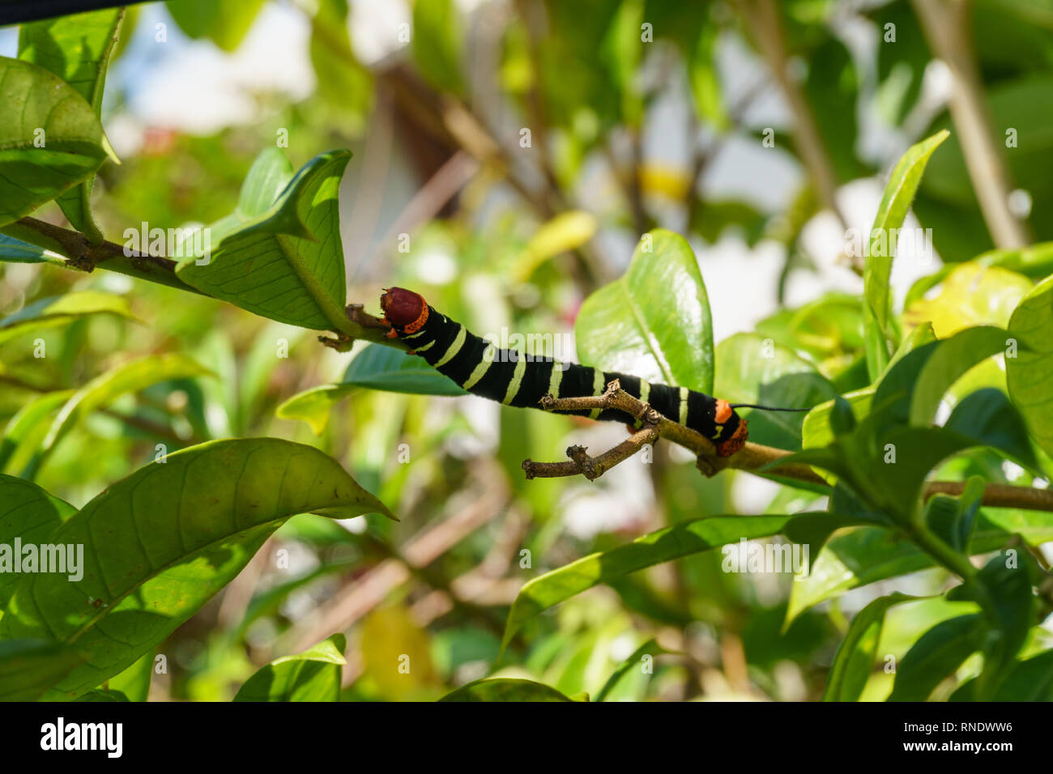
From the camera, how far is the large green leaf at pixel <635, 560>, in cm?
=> 36.7
